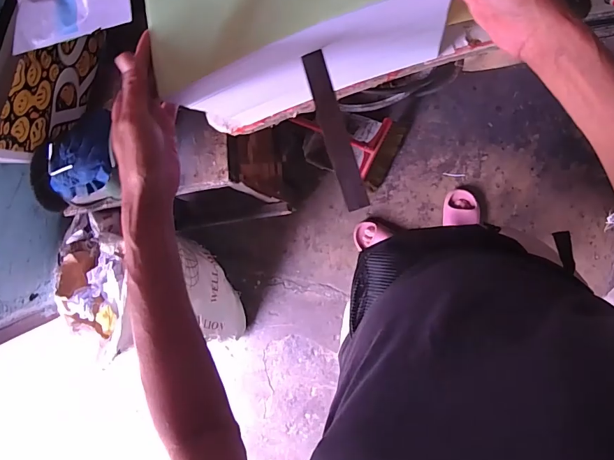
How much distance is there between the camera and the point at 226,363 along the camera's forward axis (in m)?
1.74

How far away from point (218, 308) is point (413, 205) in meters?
0.77

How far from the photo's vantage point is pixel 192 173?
33.79 inches

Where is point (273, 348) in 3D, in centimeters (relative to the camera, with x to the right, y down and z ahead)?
(-14.8, 46.0, 165.2)

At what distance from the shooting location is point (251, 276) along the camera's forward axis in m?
1.64

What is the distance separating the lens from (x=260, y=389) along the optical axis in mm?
1693

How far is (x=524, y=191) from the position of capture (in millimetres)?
1360

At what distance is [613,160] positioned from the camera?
0.26 meters

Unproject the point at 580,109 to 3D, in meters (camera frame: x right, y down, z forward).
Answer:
(0.192, -0.092, 0.255)

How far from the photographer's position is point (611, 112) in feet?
0.77

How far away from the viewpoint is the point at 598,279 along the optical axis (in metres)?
1.34

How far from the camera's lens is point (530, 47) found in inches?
9.77

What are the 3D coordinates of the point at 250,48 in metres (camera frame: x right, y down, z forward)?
(-0.057, -0.157, 0.354)
